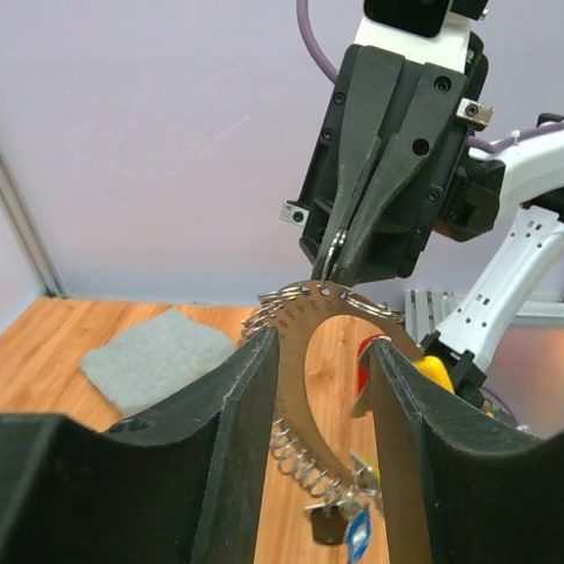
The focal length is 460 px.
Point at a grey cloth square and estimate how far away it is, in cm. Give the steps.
Location: (166, 351)
Edges: (100, 390), (208, 326)
Size in the image = sqrt((208 - 100)^2 + (390 - 326)^2) = 126 px
True size ≈ 19.0 cm
Depth = focal length * true size / size in the image = 460 * 19.0 / 126 = 69.4 cm
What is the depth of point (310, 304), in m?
0.166
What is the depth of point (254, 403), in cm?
10.5
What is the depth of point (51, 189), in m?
0.826
